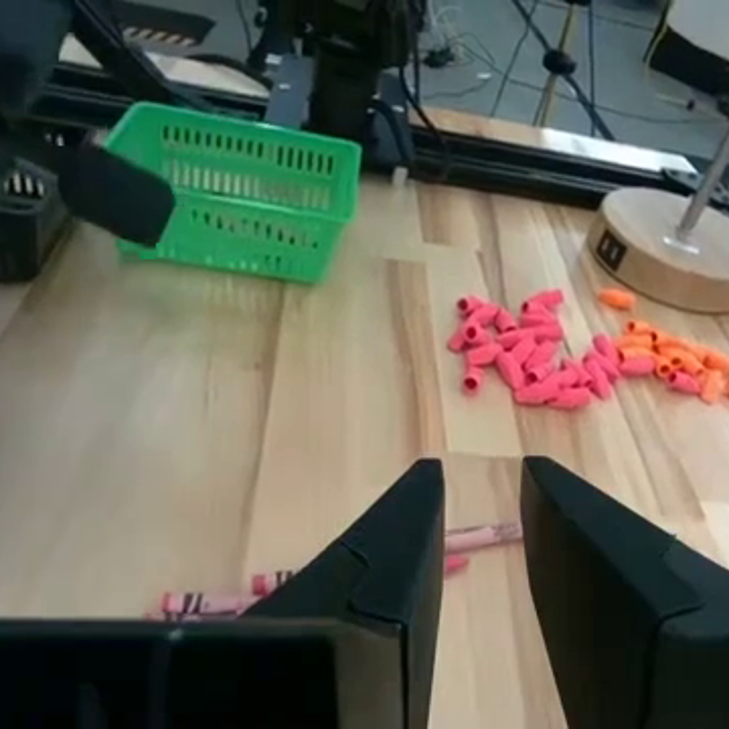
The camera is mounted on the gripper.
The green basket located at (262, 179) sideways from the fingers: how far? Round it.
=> 13 centimeters left
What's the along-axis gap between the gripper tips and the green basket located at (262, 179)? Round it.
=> 40 centimeters
